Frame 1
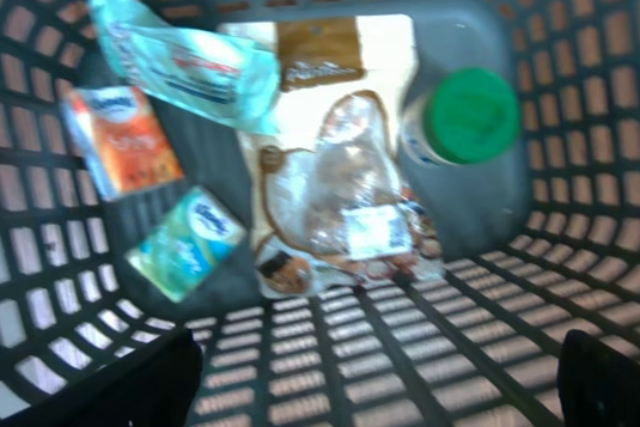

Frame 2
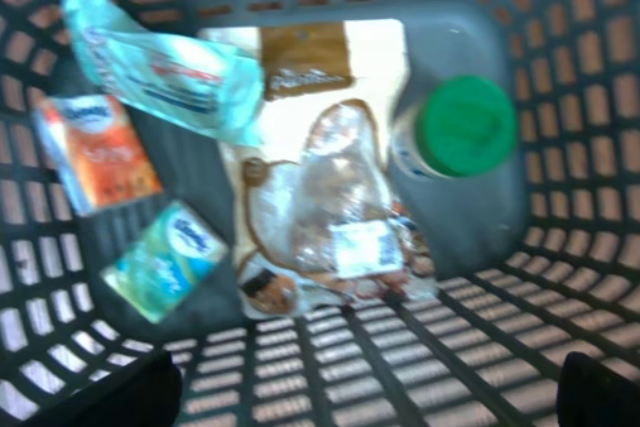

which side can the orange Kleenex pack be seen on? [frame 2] left
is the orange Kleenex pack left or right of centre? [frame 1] left
